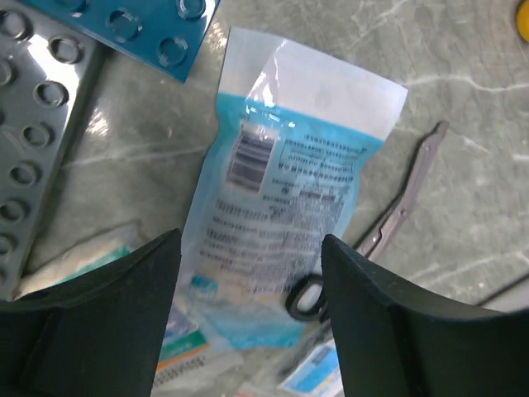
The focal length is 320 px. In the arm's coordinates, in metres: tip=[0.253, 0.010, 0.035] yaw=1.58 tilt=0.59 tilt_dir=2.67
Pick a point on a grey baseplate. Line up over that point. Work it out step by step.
Grey baseplate: at (33, 141)
Spot straight below the gripper: (244, 228)
Error right in the picture ≈ -0.080 m
Error up in the picture ≈ 0.048 m
Picture right, in the arm's axes = (cos(yaw), sin(yaw)) = (cos(1.58), sin(1.58)) = (-0.009, 1.000)
Picture up, in the arm's axes = (-sin(yaw), cos(yaw)) = (-1.000, -0.009)
Move = error right × picture right + error up × picture up = -0.080 × (-0.009, 1.000) + 0.048 × (-1.000, -0.009) = (-0.047, -0.080) m
Goal = tip + move = (0.253, 0.010) + (-0.047, -0.080) = (0.206, -0.070) m
Length of the move = √((-0.047)² + (-0.080)²) = 0.093 m
Lined up already (within 0.02 m)? 0.093 ≥ 0.02, so no
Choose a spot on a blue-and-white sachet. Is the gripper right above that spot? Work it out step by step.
Blue-and-white sachet: at (285, 198)
Spot straight below the gripper: (244, 228)
Error right in the picture ≈ 0.020 m
Error up in the picture ≈ 0.014 m
Picture right, in the arm's axes = (cos(yaw), sin(yaw)) = (cos(1.58), sin(1.58)) = (-0.009, 1.000)
Picture up, in the arm's axes = (-sin(yaw), cos(yaw)) = (-1.000, -0.009)
Move = error right × picture right + error up × picture up = 0.020 × (-0.009, 1.000) + 0.014 × (-1.000, -0.009) = (-0.014, 0.020) m
Goal = tip + move = (0.253, 0.010) + (-0.014, 0.020) = (0.239, 0.030) m
Length of the move = √((-0.014)² + 0.020²) = 0.024 m
Lined up (within 0.02 m)? 0.024 ≥ 0.02, so no
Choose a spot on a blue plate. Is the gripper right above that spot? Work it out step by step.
Blue plate: at (124, 29)
Spot straight below the gripper: (244, 228)
Error right in the picture ≈ -0.043 m
Error up in the picture ≈ 0.083 m
Picture right, in the arm's axes = (cos(yaw), sin(yaw)) = (cos(1.58), sin(1.58)) = (-0.009, 1.000)
Picture up, in the arm's axes = (-sin(yaw), cos(yaw)) = (-1.000, -0.009)
Move = error right × picture right + error up × picture up = -0.043 × (-0.009, 1.000) + 0.083 × (-1.000, -0.009) = (-0.083, -0.044) m
Goal = tip + move = (0.253, 0.010) + (-0.083, -0.044) = (0.170, -0.034) m
Length of the move = √((-0.083)² + (-0.044)²) = 0.094 m
Lined up (within 0.02 m)? 0.094 ≥ 0.02, so no
